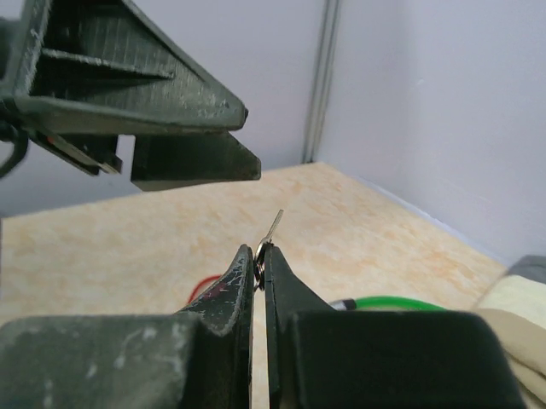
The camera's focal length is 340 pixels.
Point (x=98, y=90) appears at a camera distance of 13.3 cm.
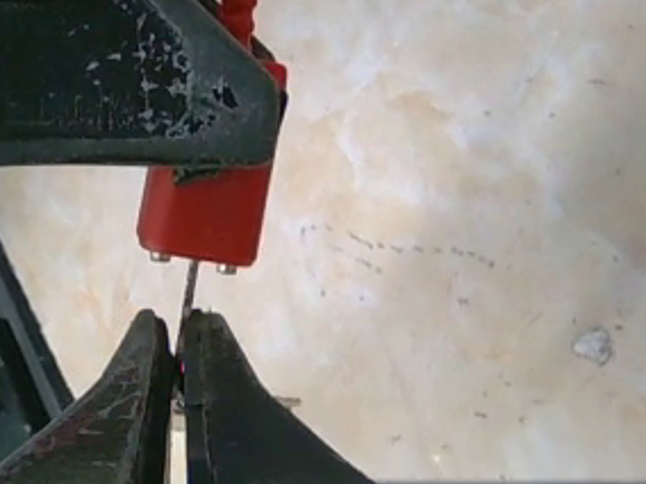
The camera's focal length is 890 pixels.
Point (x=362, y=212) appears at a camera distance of 26.3 cm.
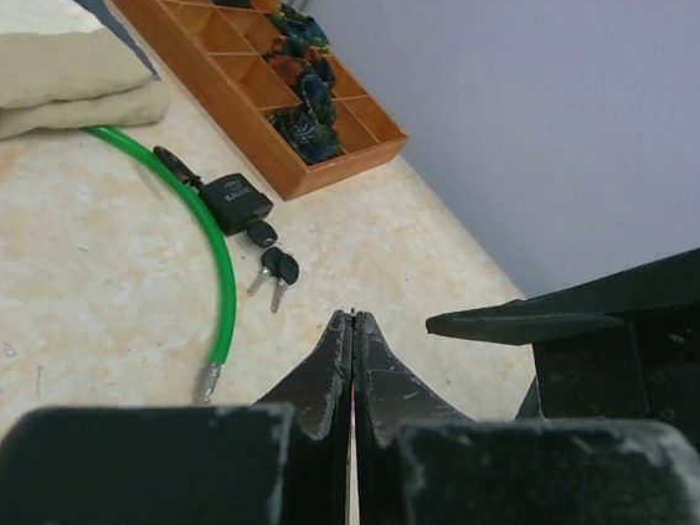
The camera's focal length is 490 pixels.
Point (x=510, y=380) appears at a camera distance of 58.0 cm.
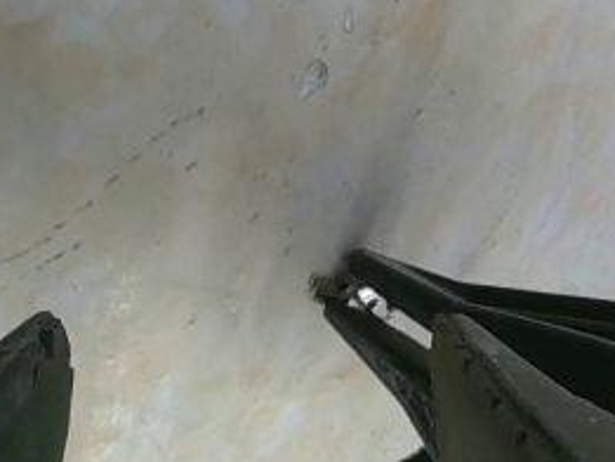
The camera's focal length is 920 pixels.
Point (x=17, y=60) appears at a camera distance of 14.3 cm.
